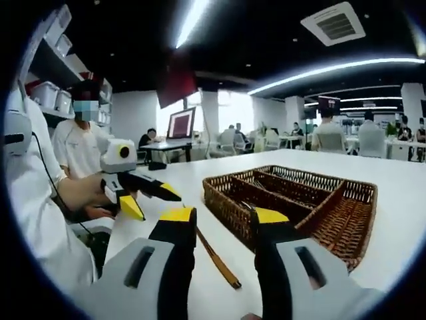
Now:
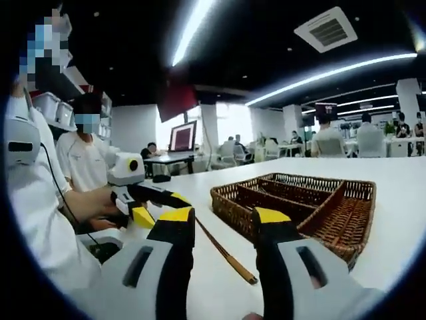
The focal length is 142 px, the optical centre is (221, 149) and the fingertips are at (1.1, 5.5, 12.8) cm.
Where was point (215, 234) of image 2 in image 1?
[202, 228]
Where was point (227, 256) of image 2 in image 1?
[213, 254]
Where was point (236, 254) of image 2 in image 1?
[222, 253]
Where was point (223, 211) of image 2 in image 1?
[214, 203]
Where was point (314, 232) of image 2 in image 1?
[309, 235]
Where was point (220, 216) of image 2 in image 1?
[211, 208]
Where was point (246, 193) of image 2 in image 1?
[241, 186]
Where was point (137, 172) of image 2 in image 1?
[129, 159]
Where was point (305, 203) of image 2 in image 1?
[301, 201]
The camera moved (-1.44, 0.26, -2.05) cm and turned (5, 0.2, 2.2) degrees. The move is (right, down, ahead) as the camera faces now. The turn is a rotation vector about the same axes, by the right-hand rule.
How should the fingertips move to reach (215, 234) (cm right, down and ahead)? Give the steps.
In image 1: (202, 228)
Lens distortion: too large to triangulate
Estimated depth: about 22.4 cm
Right of the camera: about -1.1 cm
Down from the camera: about 15.5 cm
Offset = (right, down, depth) - fingertips = (-1.1, 15.5, 22.4) - (1.1, 5.5, 12.8) = (-2.2, 10.0, 9.6) cm
Would closing now pinch that exact spot? no
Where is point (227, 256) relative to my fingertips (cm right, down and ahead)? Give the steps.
In image 1: (213, 254)
Lens distortion: large, but it mostly cancels out here
With the camera's turn undone = (213, 254) rotated by (-5, -0.2, -2.2) degrees = (216, 275)
Shift in y = 275 - 256 = 19 px
Pixels from centre = 275 - 149 = 126 px
Depth = (focal length * move down - pixels from centre * move ahead) / shift = (142 * 0.26 - 126 * (-2.05)) / 19 = (36.92 - (-258.3)) / 19 = 295.22 / 19 = 15.5 cm
Right of the camera: about 0.9 cm
Down from the camera: about 14.8 cm
Offset = (right, down, depth) - fingertips = (0.9, 14.8, 15.5) - (1.1, 5.5, 12.8) = (-0.2, 9.3, 2.7) cm
Would closing now pinch that exact spot? no
